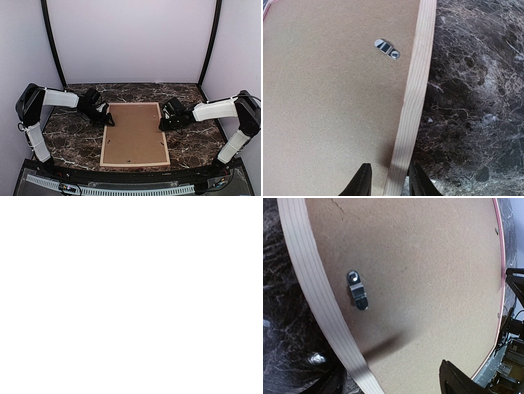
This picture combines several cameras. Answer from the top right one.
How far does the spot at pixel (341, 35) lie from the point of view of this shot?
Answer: ~4.8 in
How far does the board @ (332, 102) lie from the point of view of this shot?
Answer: ~4.7 in
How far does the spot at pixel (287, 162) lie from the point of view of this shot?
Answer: ~4.8 in
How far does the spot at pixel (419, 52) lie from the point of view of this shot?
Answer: ~4.1 in
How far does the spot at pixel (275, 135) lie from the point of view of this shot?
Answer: ~5.0 in
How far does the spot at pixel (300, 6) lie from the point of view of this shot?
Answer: ~5.4 in
